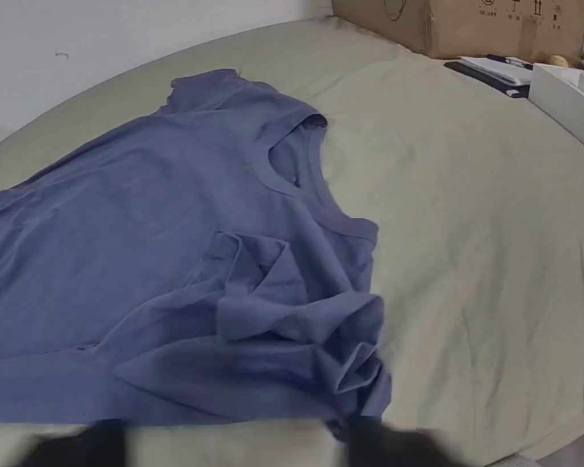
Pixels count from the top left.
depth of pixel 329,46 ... 65 cm.
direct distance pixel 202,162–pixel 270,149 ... 8 cm.
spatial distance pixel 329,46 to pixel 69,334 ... 71 cm.
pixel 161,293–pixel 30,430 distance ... 16 cm.
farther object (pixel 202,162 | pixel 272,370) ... Pixel 202,162.
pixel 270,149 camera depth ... 36 cm.
